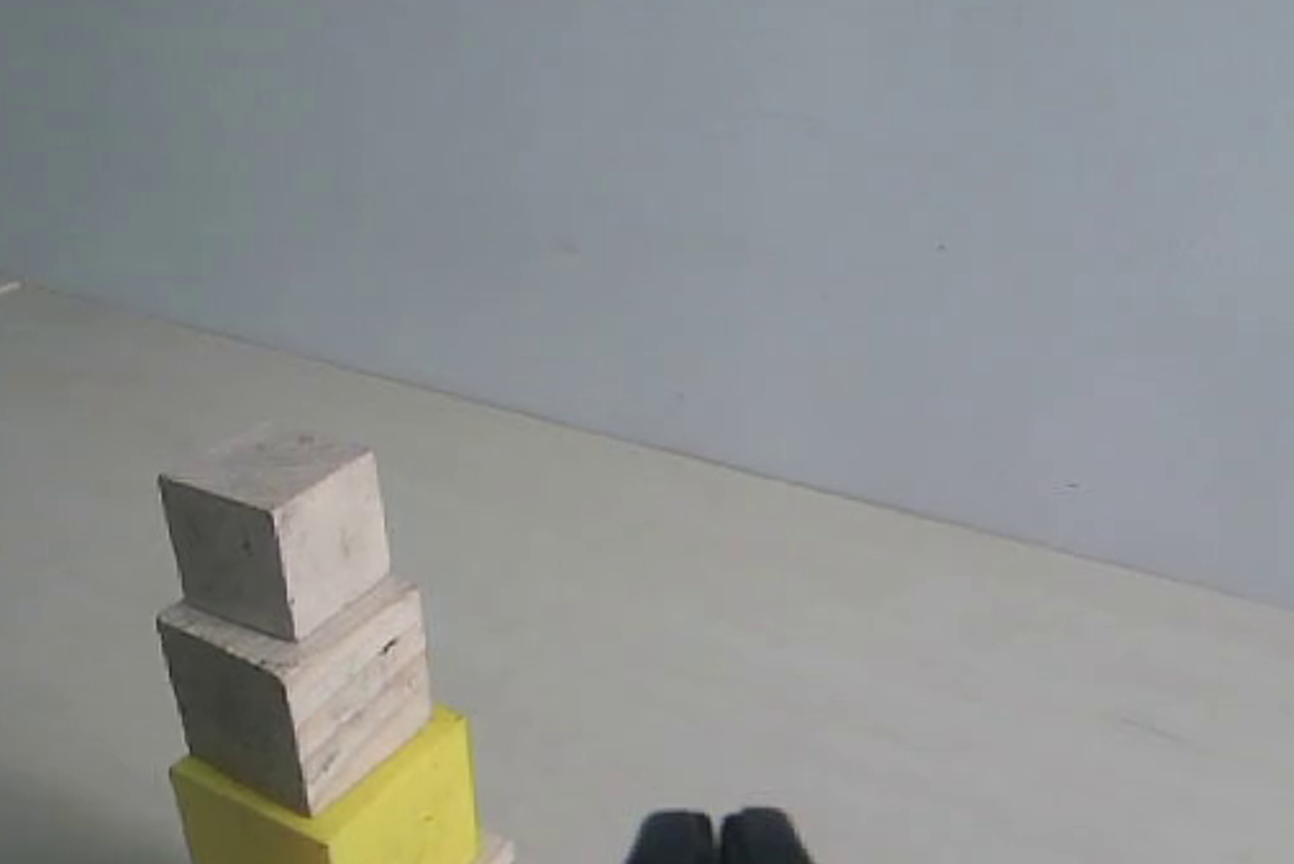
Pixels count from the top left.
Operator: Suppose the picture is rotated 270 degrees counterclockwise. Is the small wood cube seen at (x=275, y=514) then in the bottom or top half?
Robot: Top.
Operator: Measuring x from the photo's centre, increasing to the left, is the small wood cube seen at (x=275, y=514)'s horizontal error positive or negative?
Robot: Positive.
